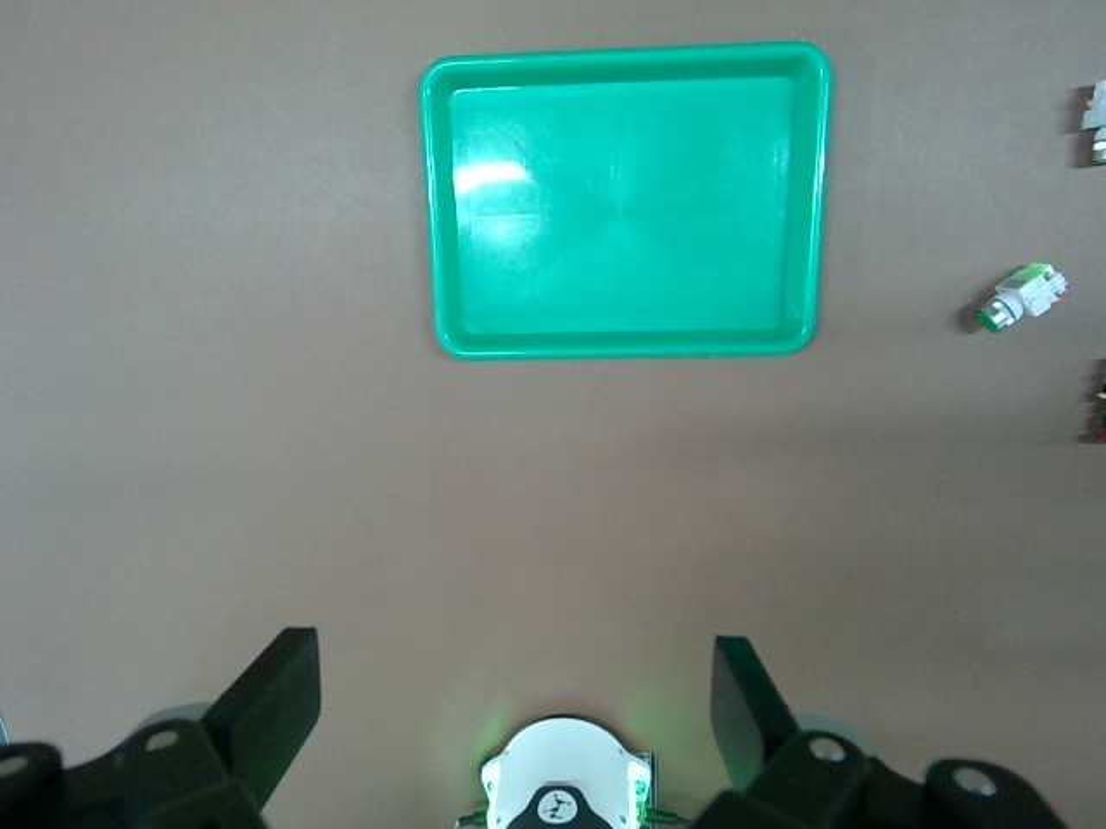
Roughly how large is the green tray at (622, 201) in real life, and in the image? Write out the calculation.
Physical size ≈ 33.7 cm
Opposite edges: (428, 210), (822, 197)
Apparent size = √((822 - 428)² + (210 - 197)²) = 394 px
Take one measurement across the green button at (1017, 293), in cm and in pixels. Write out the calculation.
Physical size ≈ 4.1 cm
Opposite edges: (1006, 277), (1033, 317)
Apparent size = √((1033 - 1006)² + (317 - 277)²) = 48 px
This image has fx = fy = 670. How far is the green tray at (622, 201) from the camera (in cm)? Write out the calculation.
Depth = focal length × physical size / apparent size = 670 × 33.7 / 394 = 57.3 cm
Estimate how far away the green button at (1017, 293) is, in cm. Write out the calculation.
Depth = focal length × physical size / apparent size = 670 × 4.1 / 48 = 57.2 cm
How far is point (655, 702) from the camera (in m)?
0.722
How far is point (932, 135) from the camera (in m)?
0.564
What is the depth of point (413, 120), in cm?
58.1
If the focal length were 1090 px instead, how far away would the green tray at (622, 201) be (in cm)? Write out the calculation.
Depth = focal length × physical size / apparent size = 1090 × 33.7 / 394 = 93.2 cm
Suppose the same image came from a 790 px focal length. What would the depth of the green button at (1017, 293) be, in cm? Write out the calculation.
Depth = focal length × physical size / apparent size = 790 × 4.1 / 48 = 67.5 cm
